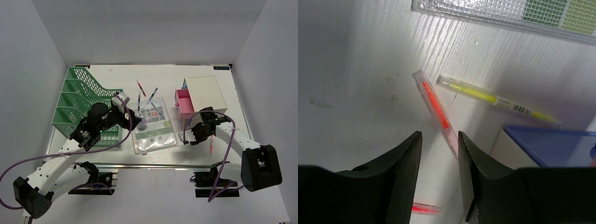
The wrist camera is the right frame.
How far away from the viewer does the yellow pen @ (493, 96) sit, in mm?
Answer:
164 millimetres.
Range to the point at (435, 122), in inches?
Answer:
6.4 inches.
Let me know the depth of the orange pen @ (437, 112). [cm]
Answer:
15.7 centimetres.
